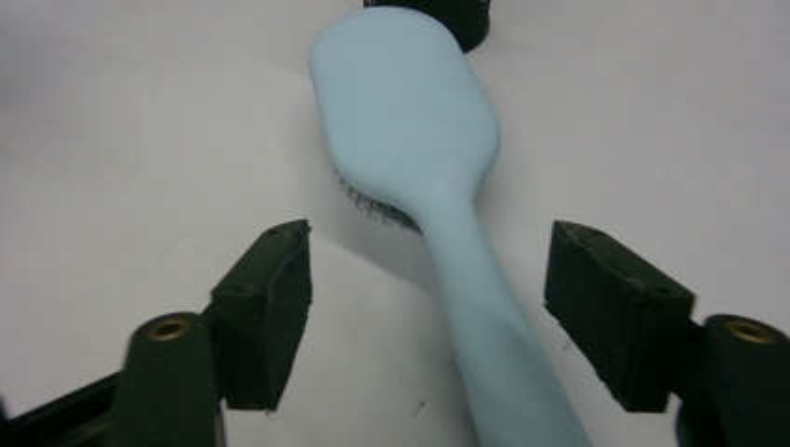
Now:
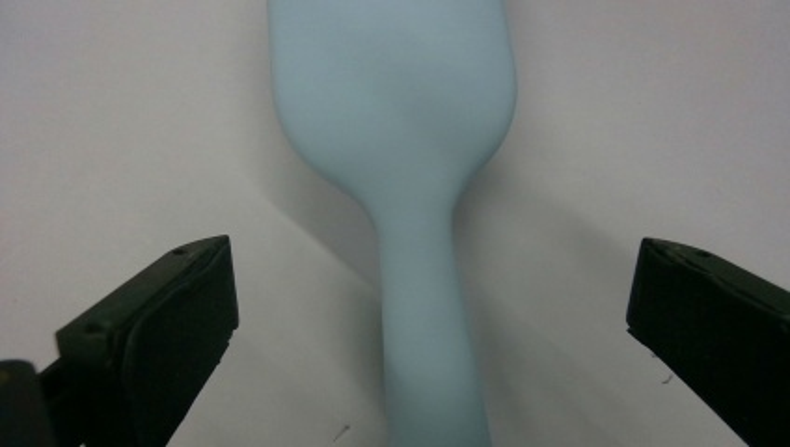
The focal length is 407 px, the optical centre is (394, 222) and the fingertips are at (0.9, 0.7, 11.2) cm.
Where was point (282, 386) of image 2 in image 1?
[356, 378]
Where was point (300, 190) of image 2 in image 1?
[342, 223]
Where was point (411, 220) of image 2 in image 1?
[443, 207]
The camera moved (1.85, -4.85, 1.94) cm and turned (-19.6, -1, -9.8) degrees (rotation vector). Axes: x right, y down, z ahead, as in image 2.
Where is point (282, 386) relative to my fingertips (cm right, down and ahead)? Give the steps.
Same point in image 1: (356, 378)
Lens distortion: small
With the camera's turn undone = (356, 378) rotated by (19.6, 1, 9.8) degrees = (353, 225)
Disparity in y = 225 - 386 = -161 px
Pixels from centre = 225 - 222 = 3 px
Depth = (focal length * move down - pixels from centre * move ahead) / disparity = (407 * (-4.85) - 3 * 1.94) / (-161) = (-1973.95 - 5.82) / (-161) = -1979.77 / (-161) = 12.3 cm
Right of the camera = (x - centre x) * depth / focal length = (282 - 394) * 12.3 / 407 = -3.4 cm
Down from the camera = (y - centre y) * depth / focal length = (386 - 222) * 12.3 / 407 = 5.0 cm
From the fingertips = (right, down, depth) - fingertips = (-3.4, 5.0, 12.3) - (0.9, 0.7, 11.2) = (-4.3, 4.3, 1.1) cm
Is that point where the fingertips would close? no
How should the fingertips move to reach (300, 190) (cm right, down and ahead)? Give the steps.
Same point in image 1: (342, 223)
Lens distortion: small
With the camera's turn undone = (342, 223) rotated by (19.6, 1, 9.8) degrees = (359, 70)
Disparity in y = 70 - 190 = -120 px
Pixels from centre = 70 - 222 = -152 px
Depth = (focal length * move down - pixels from centre * move ahead) / disparity = (407 * (-4.85) - (-152) * 1.94) / (-120) = (-1973.95 - (-294.88)) / (-120) = -1679.07 / (-120) = 14.0 cm
Right of the camera = (x - centre x) * depth / focal length = (300 - 394) * 14.0 / 407 = -3.2 cm
Down from the camera = (y - centre y) * depth / focal length = (190 - 222) * 14.0 / 407 = -1.1 cm
From the fingertips = (right, down, depth) - fingertips = (-3.2, -1.1, 14.0) - (0.9, 0.7, 11.2) = (-4.1, -1.8, 2.8) cm
Is that point where the fingertips would close? no
